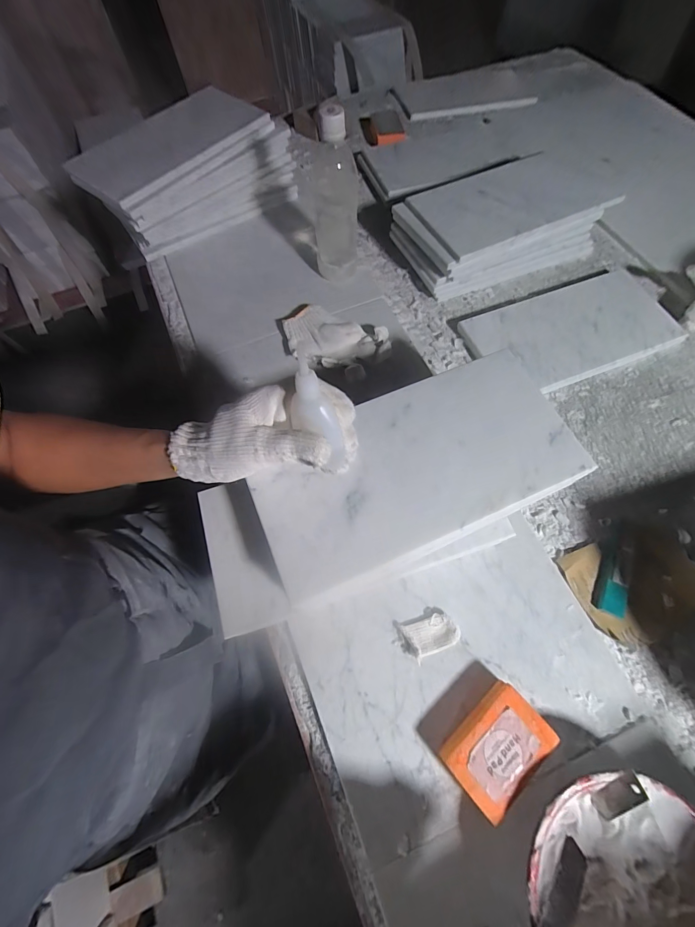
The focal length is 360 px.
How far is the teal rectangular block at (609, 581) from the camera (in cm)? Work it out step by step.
Endpoints: (614, 533), (609, 616)
Actual span: about 9.5 cm
Span in the image = sqrt((614 - 609)^2 + (616 - 533)^2) = 83 px
Distance from the camera = focal length * actual span / span in the image = 360 * 9.5 / 83 = 41.2 cm
